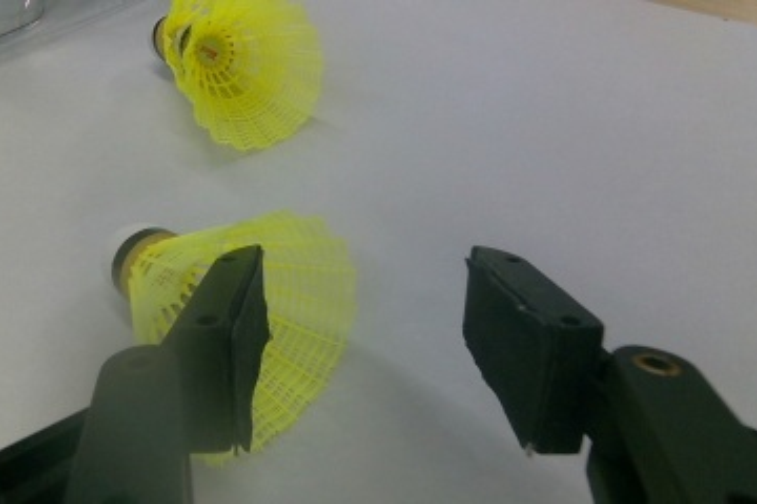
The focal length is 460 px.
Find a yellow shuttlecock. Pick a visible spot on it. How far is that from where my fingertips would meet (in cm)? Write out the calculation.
Where the fingertips would meet: pixel (361, 286), depth ≈ 11.2 cm
Yellow shuttlecock: pixel (238, 47), depth ≈ 22.4 cm
Forward = object depth − fingertip depth = 22.4 − 11.2 = 11.2 cm
Right of the fingertips ≈ -5.1 cm
Down from the fingertips ≈ -11.0 cm
Total distance = √(forward² + right² + down²) = √(11.2² + (-5.1)² + (-11.0)²) = 16.5 cm
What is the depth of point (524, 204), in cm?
18.0
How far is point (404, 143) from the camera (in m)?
0.21
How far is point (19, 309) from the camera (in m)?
0.16
